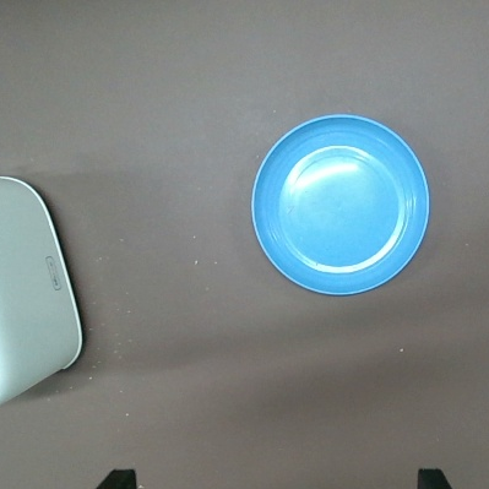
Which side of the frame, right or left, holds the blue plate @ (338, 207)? Right.
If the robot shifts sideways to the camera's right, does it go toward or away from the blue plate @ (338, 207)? Toward.
